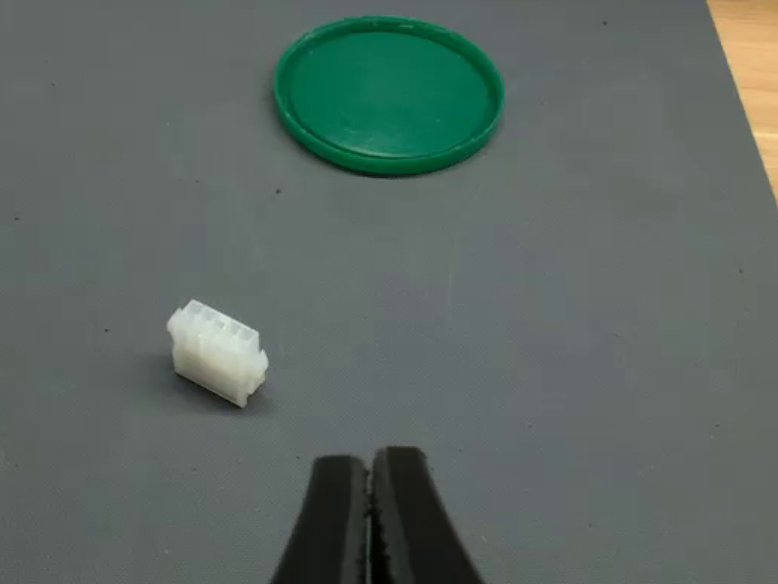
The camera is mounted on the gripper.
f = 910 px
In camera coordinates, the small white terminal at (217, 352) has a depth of 0.248 metres.
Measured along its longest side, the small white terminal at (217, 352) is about 0.032 metres.
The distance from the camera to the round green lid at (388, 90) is 0.344 metres.
